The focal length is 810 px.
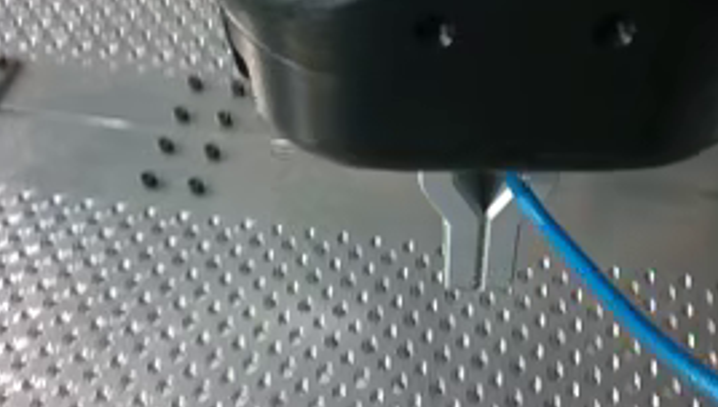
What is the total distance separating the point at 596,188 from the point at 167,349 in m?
0.270

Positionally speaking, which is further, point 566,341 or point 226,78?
point 226,78

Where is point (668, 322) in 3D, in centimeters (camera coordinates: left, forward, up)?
(-17.0, 43.5, -6.5)

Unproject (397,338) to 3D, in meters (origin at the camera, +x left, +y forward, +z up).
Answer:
(-0.021, 0.439, -0.074)

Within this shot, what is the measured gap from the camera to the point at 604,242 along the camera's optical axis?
47.1 centimetres

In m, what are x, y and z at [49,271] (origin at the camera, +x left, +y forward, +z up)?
(0.177, 0.482, -0.040)

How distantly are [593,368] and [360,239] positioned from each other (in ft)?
0.501

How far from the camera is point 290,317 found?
45.2 cm

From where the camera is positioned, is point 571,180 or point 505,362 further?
point 571,180

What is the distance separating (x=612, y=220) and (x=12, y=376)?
1.133 feet

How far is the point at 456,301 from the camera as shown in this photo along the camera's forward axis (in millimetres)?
451

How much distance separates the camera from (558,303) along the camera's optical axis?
447 millimetres

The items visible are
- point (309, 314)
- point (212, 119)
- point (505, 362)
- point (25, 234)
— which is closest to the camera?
point (505, 362)

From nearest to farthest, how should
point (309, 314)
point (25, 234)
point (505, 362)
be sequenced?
point (505, 362), point (309, 314), point (25, 234)

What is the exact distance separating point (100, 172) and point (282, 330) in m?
0.171

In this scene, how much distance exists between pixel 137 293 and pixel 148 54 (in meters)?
0.205

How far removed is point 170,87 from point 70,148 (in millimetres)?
79

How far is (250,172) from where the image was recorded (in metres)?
0.522

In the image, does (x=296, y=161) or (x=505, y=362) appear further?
(x=296, y=161)

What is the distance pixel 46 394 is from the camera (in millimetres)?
431

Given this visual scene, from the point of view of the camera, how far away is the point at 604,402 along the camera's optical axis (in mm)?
407

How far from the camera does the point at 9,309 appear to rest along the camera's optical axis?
0.468 meters

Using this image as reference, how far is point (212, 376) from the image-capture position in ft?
1.418
